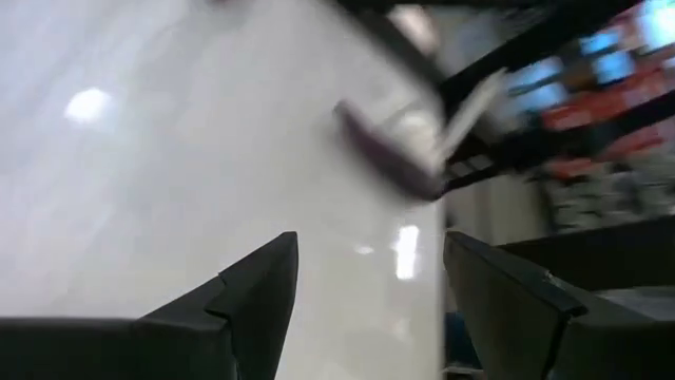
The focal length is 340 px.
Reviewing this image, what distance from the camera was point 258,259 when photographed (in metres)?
0.085

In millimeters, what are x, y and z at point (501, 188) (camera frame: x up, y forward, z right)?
(46, 2701, 1279)

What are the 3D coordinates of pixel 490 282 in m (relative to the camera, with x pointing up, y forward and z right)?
(-0.021, 0.082, 0.036)

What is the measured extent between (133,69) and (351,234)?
22.4cm

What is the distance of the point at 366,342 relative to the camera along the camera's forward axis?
0.306 metres

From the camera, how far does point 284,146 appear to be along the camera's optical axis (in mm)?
311

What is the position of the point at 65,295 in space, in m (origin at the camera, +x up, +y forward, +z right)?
(-0.054, 0.182, -0.148)

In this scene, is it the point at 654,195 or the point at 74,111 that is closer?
the point at 74,111

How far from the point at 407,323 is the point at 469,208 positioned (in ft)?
6.884

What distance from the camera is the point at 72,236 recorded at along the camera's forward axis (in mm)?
191

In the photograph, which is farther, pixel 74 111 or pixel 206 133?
pixel 206 133

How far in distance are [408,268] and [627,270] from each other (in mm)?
1575

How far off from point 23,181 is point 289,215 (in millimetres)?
170

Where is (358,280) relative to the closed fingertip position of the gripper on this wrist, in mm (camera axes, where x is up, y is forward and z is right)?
(-62, 212, 7)

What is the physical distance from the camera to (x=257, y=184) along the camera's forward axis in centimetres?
28.0

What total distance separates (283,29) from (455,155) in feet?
1.389

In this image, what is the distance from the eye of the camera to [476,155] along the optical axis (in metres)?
0.647

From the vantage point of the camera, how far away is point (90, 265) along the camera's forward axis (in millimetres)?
192

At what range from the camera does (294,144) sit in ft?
1.046

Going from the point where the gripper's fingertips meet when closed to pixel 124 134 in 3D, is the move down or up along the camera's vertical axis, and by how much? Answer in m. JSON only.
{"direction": "up", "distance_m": 0.059}

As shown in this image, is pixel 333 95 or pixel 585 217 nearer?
pixel 333 95

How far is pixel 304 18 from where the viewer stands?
1.260 ft

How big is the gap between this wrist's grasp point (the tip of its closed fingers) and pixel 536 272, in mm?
48

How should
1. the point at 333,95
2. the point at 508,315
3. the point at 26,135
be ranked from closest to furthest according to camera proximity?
the point at 508,315, the point at 26,135, the point at 333,95

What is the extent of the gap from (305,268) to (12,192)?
19.1 cm

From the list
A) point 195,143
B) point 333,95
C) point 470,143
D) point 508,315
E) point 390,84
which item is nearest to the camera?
point 508,315

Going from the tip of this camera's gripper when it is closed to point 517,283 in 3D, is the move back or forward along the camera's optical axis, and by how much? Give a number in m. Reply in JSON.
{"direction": "back", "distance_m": 0.038}
